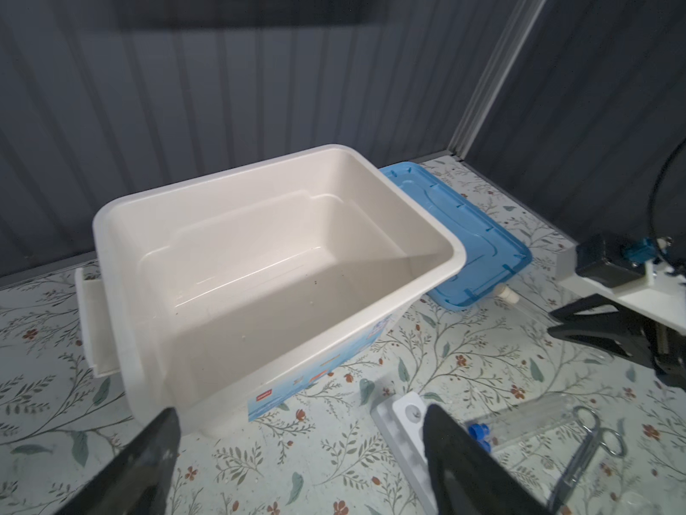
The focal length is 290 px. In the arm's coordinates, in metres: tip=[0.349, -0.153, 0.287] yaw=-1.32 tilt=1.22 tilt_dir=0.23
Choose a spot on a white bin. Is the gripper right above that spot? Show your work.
White bin: pixel (264, 263)
Spot straight below the gripper: (282, 509)
Offset right in the picture ≈ -0.039 m
Offset up in the picture ≈ 0.287 m
Picture right, in the arm's axes = (cos(yaw), sin(yaw)) = (cos(-1.32), sin(-1.32)) = (0.248, -0.969)
Picture up, in the arm's axes = (-sin(yaw), cos(yaw)) = (0.969, 0.248)
Move = offset right * picture right + offset up * picture up = -0.039 * (0.248, -0.969) + 0.287 * (0.969, 0.248) = (0.268, 0.109) m
Target = tip + move = (0.349, -0.153) + (0.268, 0.109) = (0.617, -0.044) m
Length of the move = sqrt(0.268^2 + 0.109^2) = 0.289 m
Lined up (within 0.02 m)? 0.289 >= 0.02, so no
